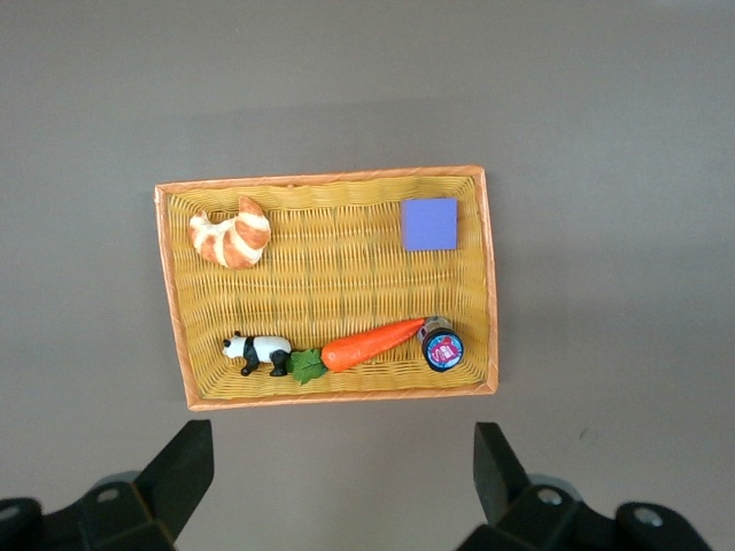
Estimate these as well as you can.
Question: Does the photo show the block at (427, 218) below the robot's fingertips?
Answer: no

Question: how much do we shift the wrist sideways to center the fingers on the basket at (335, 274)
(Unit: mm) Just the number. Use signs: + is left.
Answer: 38

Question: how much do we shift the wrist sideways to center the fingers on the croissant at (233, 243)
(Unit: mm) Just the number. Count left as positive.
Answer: 160

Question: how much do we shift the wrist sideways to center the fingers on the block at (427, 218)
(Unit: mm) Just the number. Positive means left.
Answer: -77

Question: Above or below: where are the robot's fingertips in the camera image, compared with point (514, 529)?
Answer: above

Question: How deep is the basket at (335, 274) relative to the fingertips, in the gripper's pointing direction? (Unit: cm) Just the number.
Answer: 44.1

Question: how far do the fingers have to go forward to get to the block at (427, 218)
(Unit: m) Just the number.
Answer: 0.375

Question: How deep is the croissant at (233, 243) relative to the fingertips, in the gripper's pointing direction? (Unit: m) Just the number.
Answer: 0.391

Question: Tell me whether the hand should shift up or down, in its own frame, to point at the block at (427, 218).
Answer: up

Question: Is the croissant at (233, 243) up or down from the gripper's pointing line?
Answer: up

